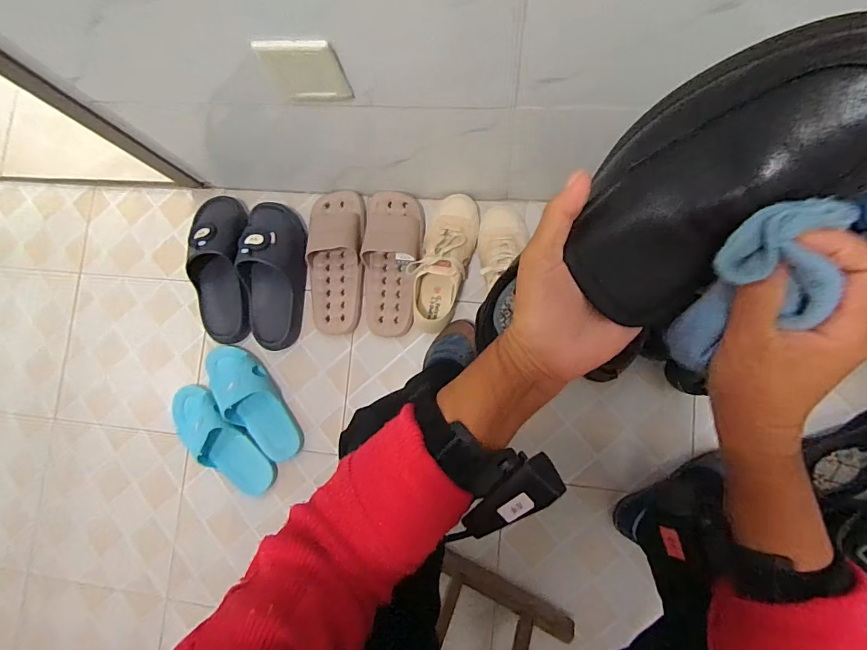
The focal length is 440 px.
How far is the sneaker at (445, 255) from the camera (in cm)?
76.9
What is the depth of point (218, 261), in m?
0.778
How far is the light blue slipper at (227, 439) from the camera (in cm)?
83.3
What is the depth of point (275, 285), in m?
0.762
